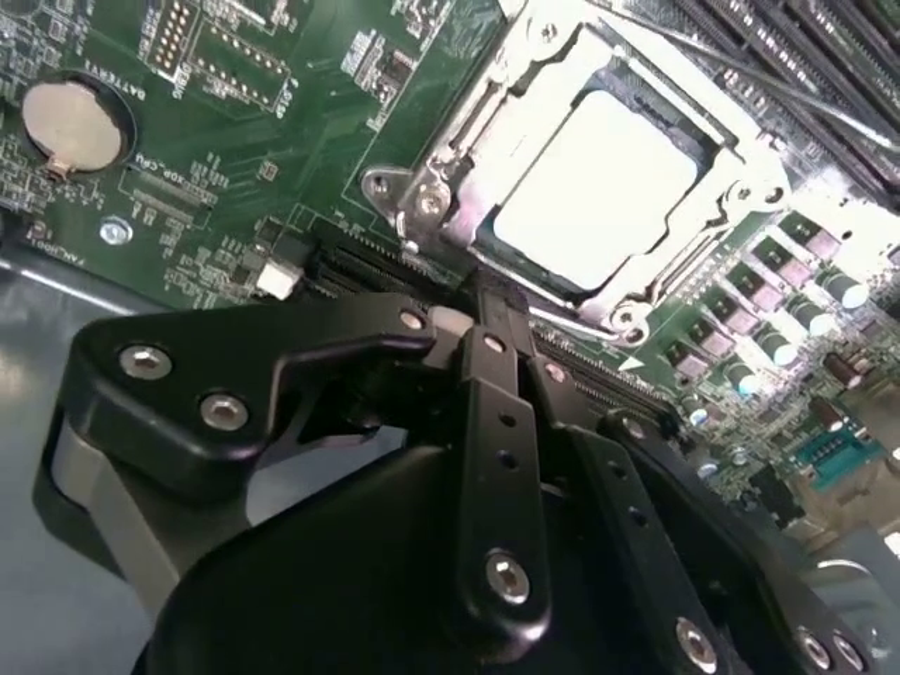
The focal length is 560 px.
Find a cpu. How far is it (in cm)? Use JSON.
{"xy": [592, 190], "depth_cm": 14.3}
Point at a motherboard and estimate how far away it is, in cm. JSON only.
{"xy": [325, 127], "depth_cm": 13.6}
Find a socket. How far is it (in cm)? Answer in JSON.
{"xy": [421, 196], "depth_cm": 14.2}
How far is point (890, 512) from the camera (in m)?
0.201
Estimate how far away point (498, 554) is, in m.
0.067
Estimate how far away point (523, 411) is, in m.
0.101
